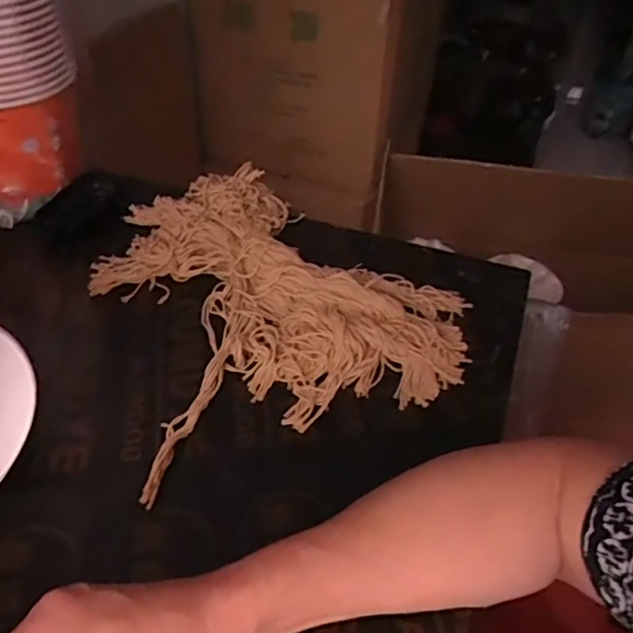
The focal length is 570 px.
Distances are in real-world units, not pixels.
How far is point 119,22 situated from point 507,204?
960mm

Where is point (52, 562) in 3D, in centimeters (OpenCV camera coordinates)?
(-16.0, 15.0, 34.8)

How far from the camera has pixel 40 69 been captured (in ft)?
1.767

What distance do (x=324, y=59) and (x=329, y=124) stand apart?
0.544ft

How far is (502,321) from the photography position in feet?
1.727

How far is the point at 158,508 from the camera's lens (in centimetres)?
37.9

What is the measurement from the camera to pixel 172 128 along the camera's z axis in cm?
147.1

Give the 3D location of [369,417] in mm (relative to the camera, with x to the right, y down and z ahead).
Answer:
(41, 79, 448)

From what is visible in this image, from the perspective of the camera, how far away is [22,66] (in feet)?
1.720

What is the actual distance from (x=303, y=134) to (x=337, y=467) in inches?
44.45

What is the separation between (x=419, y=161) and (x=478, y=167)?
0.358ft

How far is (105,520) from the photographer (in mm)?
371

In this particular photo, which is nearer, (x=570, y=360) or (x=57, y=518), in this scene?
(x=57, y=518)

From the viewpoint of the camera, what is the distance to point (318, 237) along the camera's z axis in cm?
62.1

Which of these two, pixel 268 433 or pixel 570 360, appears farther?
pixel 570 360

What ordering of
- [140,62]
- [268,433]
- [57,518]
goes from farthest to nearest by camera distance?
1. [140,62]
2. [268,433]
3. [57,518]

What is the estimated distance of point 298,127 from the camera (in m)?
1.388

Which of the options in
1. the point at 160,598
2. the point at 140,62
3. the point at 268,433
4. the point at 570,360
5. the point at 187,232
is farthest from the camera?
the point at 140,62

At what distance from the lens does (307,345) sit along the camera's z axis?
0.478 m

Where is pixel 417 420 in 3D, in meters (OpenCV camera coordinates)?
(0.080, 0.082, 0.453)

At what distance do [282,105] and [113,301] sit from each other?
3.191 feet

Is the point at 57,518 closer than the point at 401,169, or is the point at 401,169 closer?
the point at 57,518

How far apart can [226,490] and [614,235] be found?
104.3 cm
